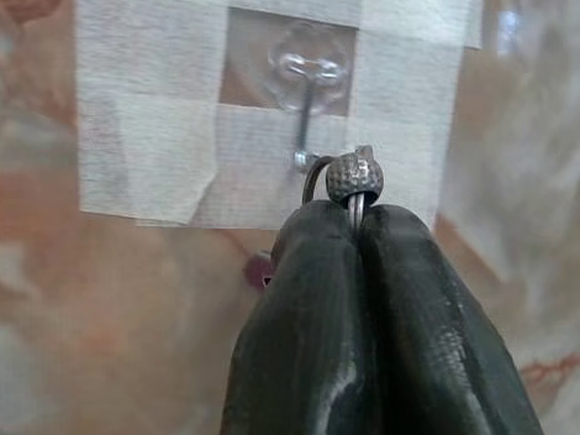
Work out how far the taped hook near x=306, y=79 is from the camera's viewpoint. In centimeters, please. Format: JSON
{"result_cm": 13.6}
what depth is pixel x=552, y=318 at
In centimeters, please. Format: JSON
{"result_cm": 17.8}
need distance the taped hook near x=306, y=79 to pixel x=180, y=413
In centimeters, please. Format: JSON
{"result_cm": 10.9}
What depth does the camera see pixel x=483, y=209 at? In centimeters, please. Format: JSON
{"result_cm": 15.9}
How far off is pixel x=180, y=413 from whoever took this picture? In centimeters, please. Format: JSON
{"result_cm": 15.9}
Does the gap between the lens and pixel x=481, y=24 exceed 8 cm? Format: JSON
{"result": true}
